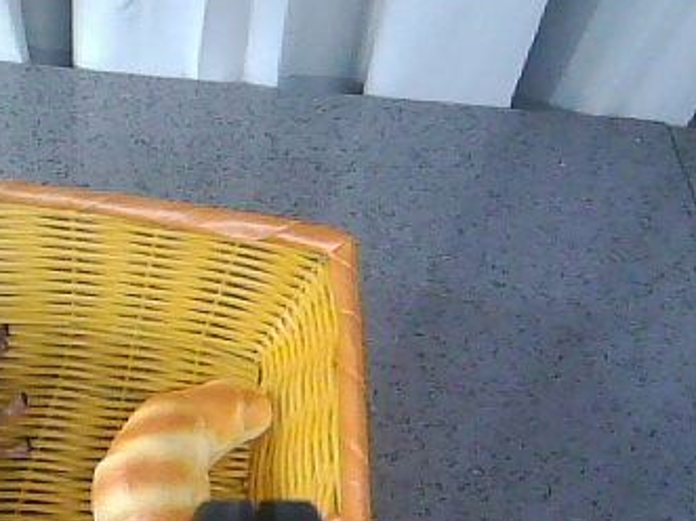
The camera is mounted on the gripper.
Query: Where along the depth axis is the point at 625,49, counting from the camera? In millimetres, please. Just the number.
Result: 664
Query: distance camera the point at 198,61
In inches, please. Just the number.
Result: 25.1
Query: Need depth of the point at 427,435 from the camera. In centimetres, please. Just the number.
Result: 50.8
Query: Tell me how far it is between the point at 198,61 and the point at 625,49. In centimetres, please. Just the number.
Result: 26.1
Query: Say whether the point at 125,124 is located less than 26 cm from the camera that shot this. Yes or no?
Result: no
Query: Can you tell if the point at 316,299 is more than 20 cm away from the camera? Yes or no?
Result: yes
